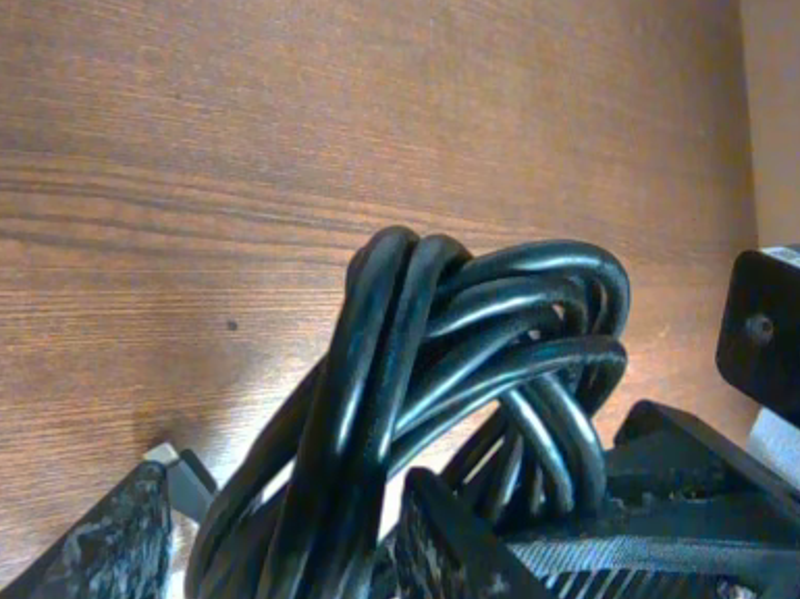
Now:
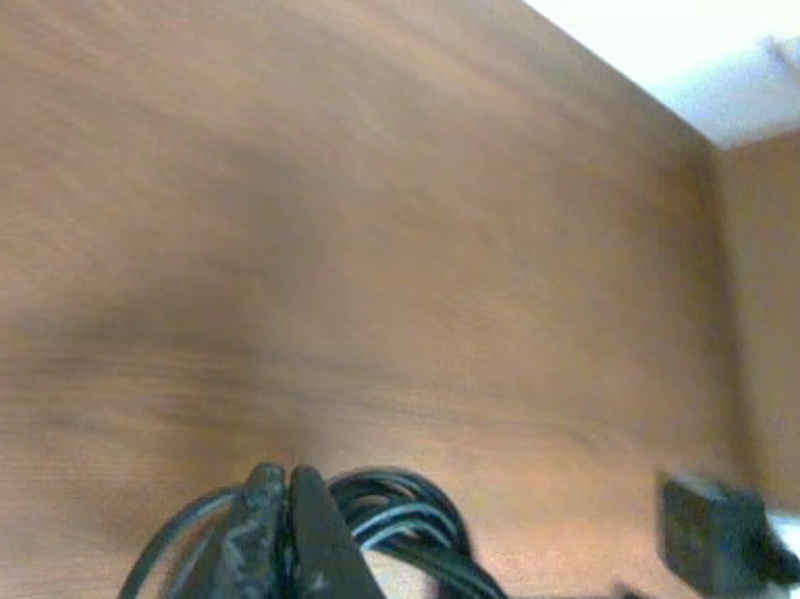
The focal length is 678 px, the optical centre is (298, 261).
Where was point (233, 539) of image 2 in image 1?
on the gripper
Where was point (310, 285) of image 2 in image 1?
[215, 78]
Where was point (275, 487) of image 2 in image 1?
on the gripper
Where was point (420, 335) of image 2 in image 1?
[366, 140]
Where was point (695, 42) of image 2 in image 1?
out of view
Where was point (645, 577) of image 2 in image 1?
[632, 400]
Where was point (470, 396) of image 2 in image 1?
[431, 211]
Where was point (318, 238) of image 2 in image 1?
[223, 17]
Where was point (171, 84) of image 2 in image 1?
out of view
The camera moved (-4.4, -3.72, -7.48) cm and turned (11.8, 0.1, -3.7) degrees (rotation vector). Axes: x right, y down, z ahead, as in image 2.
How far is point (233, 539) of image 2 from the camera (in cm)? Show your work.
Match in image 1: it moves with the camera, so can't triangulate
Depth ≈ 7.1 cm
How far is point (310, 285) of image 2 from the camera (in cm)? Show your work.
Match in image 1: (215, 78)
Lens distortion: small
With the camera's turn undone = (215, 78) rotated by (-11.8, -0.1, 3.7) degrees = (224, 217)
Disparity in x = 224 - 310 = -86 px
Pixels from centre = 224 - 298 = -74 px
Depth = (focal length × move right - pixels from centre × move ahead) / disparity = (678 × (-4.4) - (-74) × (-7.48)) / (-86) = (-2983.2 - 553.52) / (-86) = -3536.72 / (-86) = 41.1 cm
